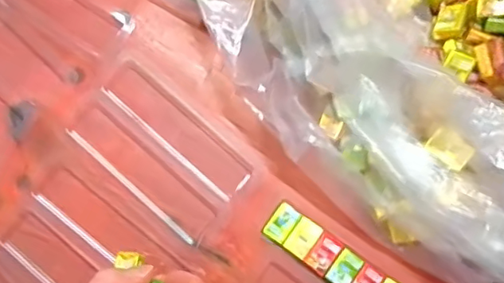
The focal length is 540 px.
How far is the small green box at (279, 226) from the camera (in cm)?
36.6
